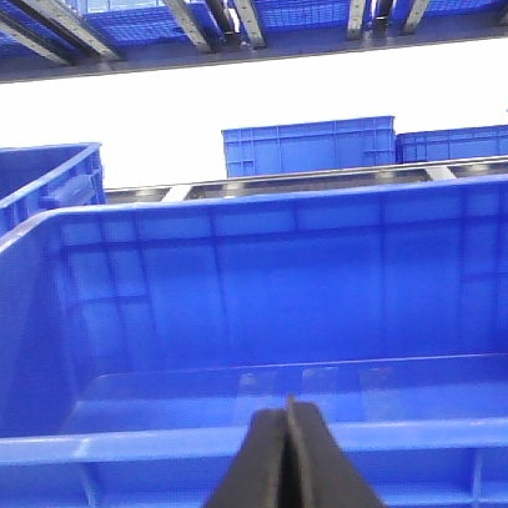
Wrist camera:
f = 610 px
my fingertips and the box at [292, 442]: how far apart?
2.0 centimetres.
